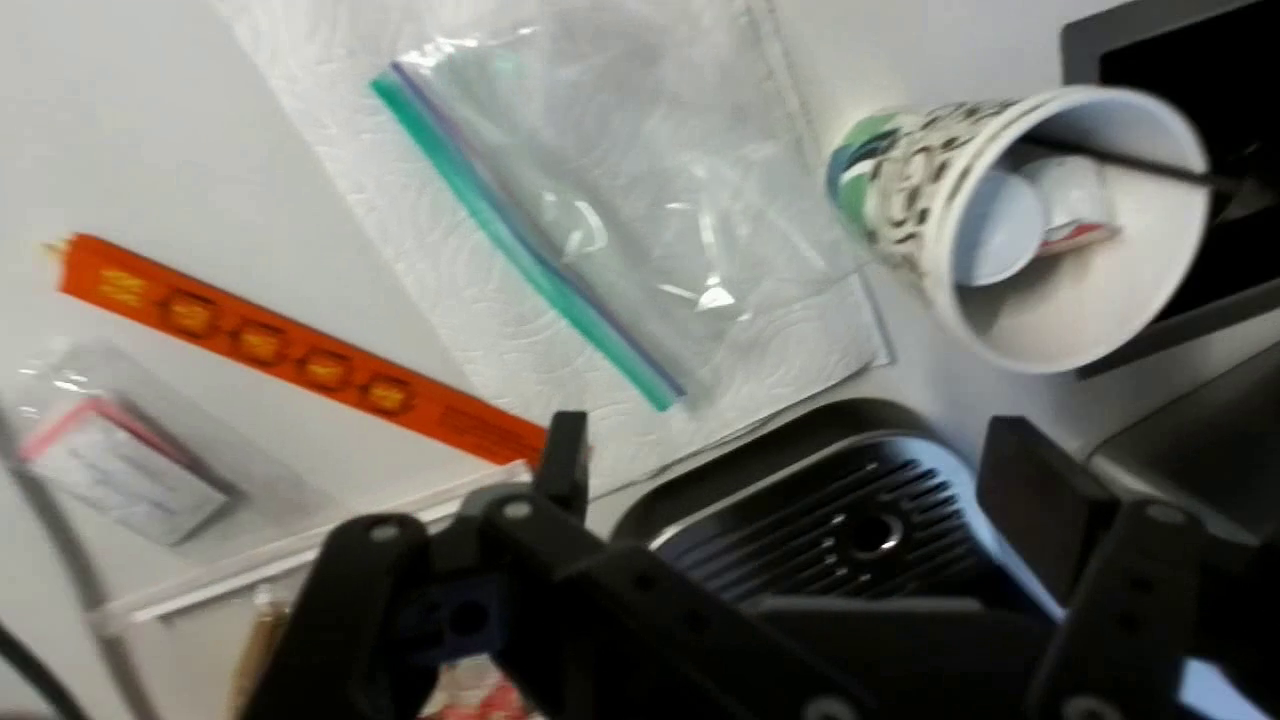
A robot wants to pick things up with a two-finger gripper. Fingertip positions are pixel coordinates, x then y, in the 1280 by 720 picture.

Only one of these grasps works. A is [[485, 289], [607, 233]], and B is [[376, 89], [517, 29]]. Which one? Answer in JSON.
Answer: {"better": "A", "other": "slips"}

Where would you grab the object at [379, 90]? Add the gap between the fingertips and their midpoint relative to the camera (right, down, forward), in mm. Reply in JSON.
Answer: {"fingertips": [[507, 307], [604, 234]], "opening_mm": 52, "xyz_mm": [-38, -39, 314]}

